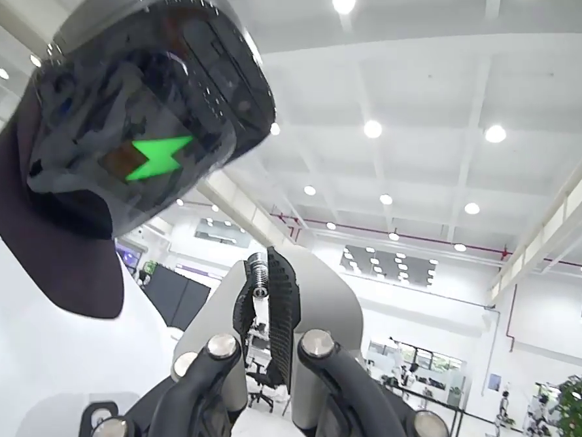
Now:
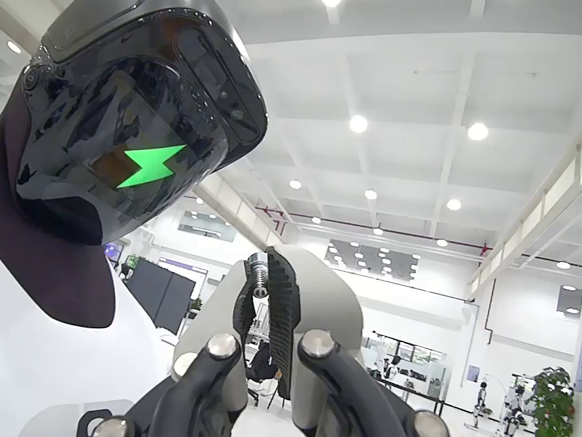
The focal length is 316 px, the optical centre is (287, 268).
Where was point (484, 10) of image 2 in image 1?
[499, 12]
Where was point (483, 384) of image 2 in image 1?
[505, 393]
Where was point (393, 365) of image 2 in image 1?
[411, 372]
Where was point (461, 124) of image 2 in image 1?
[478, 126]
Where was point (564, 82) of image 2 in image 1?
out of view
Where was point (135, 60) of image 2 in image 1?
[141, 52]
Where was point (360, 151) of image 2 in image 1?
[375, 156]
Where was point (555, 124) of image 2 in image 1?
[575, 124]
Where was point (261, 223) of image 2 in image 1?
[276, 229]
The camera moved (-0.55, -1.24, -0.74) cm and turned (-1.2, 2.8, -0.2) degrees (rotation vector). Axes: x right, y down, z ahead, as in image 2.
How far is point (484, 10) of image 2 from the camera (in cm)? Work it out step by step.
Match in image 1: (499, 12)
Lens distortion: too large to triangulate
Estimated depth: about 274.7 cm
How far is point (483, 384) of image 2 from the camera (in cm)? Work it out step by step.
Match in image 1: (505, 393)
Lens distortion: too large to triangulate
Estimated depth: about 583.9 cm
